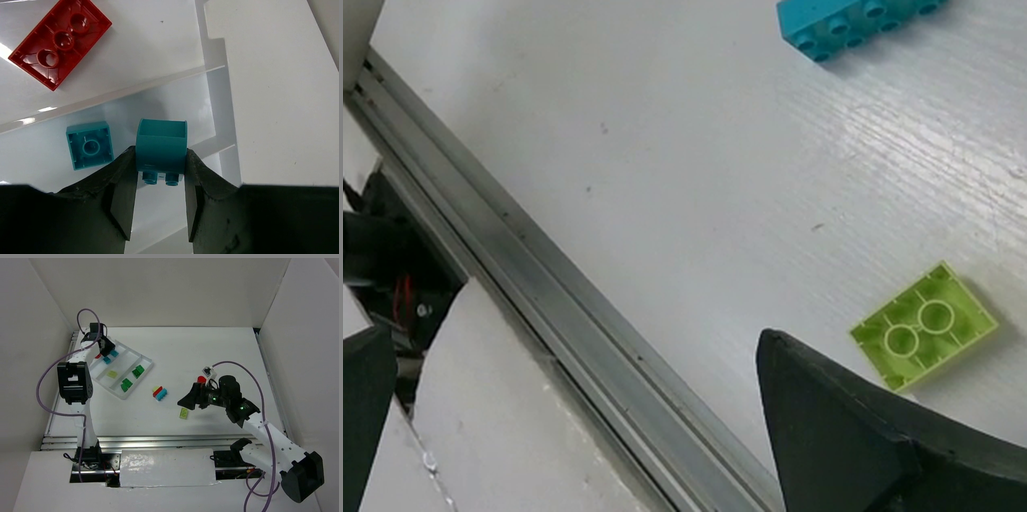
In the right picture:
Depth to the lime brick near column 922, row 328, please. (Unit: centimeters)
24.3 cm
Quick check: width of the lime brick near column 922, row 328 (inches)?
1.2 in
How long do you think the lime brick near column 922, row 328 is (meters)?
0.045 m
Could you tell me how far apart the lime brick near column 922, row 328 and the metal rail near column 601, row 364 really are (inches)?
7.9 in
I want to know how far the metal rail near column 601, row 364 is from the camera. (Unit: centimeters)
39.7 cm
